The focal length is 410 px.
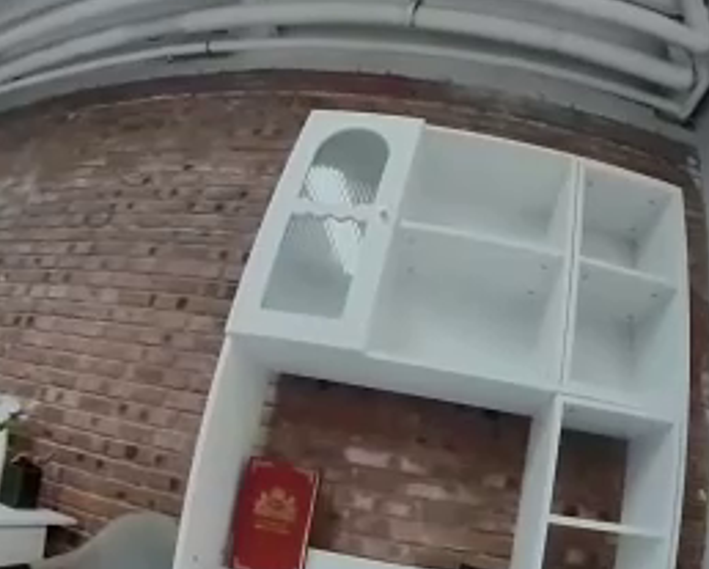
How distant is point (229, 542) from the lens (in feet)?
2.836

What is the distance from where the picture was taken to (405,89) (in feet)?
5.739

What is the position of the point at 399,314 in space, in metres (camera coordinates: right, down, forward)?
(0.120, 0.079, 1.139)

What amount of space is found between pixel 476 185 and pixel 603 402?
28.93 inches

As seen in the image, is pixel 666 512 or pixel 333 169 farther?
pixel 333 169

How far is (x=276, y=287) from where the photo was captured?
0.940 meters

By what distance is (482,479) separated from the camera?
0.949 meters

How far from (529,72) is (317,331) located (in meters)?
1.445

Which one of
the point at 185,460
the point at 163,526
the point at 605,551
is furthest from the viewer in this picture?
the point at 185,460

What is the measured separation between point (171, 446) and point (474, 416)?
0.868m

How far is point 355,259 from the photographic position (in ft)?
3.068

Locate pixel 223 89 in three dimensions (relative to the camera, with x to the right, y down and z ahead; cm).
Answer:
(-56.9, -85.2, 188.5)

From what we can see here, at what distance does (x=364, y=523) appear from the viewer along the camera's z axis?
0.940 m

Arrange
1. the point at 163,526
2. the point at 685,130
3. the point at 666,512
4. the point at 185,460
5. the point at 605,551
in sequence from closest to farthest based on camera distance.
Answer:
the point at 666,512 → the point at 605,551 → the point at 163,526 → the point at 185,460 → the point at 685,130

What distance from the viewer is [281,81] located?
6.096 feet

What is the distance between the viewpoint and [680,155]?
1.495m

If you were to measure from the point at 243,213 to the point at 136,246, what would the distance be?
39.9cm

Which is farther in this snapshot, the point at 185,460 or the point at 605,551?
the point at 185,460

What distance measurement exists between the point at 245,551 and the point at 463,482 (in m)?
0.570

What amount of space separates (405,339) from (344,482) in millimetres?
413

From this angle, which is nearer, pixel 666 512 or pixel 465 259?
pixel 666 512

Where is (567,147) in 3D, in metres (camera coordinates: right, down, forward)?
(0.775, -0.576, 1.527)

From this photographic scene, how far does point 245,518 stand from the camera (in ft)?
2.864
